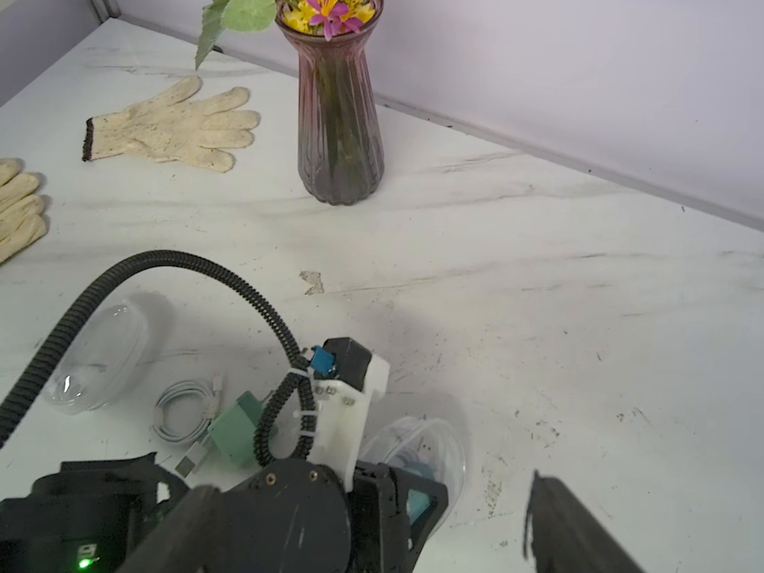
Operator: Lateral shift needed to align the end effector with the vase seen at x=342, y=158?
Robot: 3.7 cm to the left
Operator: How far forward is the vase seen at x=342, y=158, measured from the fingertips along where the gripper points?
Robot: 42.6 cm
